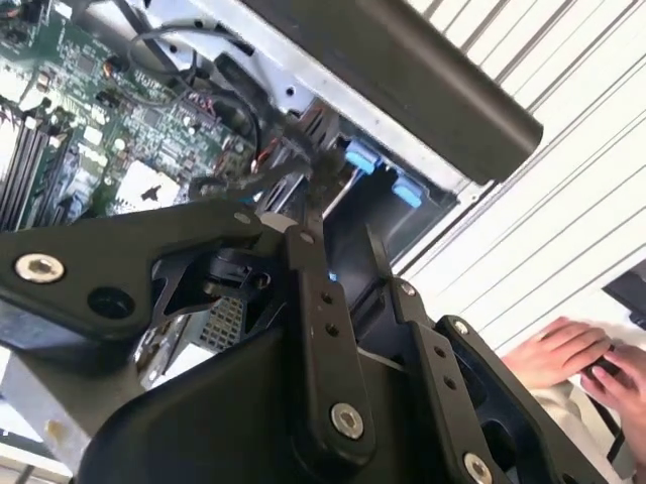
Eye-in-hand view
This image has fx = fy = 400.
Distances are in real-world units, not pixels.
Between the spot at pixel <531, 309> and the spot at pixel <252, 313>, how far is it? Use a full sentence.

The Euclidean distance from the spot at pixel <252, 313> to the spot at pixel <531, 309> measures 42.3 centimetres.

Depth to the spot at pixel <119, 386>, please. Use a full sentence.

In camera coordinates, the spot at pixel <119, 386> has a depth of 6.8 centimetres.

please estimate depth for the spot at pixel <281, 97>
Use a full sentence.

The distance between the lens and the spot at pixel <281, 97> is 24.1 centimetres.

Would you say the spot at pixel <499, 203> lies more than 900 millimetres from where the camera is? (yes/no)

no

